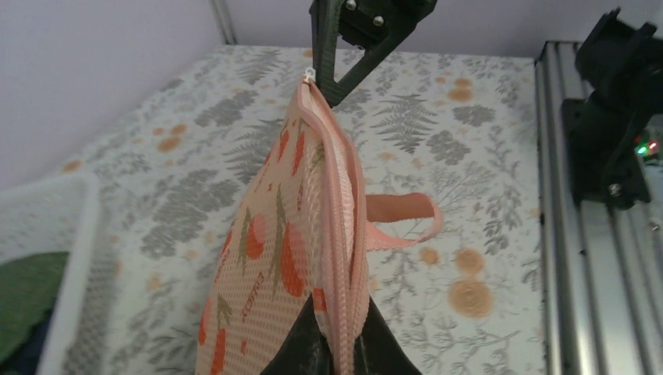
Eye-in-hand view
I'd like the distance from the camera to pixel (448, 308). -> Estimated at 31.0 cm.
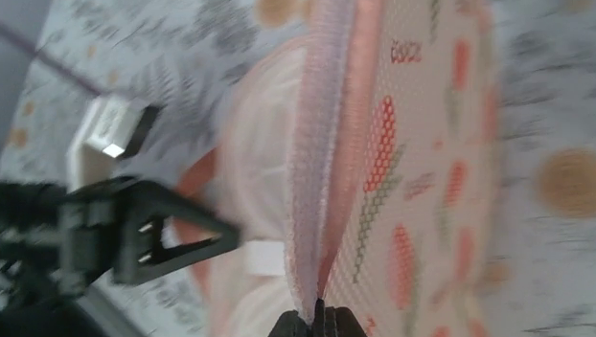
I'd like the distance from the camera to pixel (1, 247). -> Estimated at 27.1 cm.
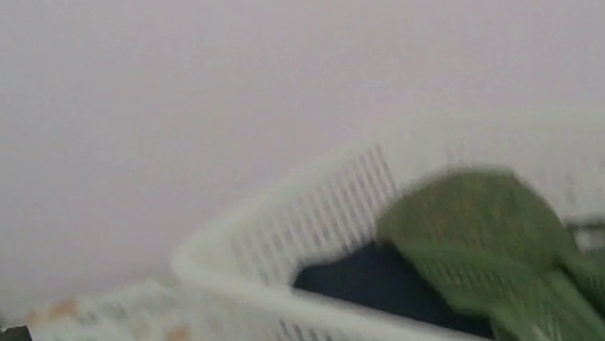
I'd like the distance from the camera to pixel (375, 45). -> Estimated at 52.9 cm.
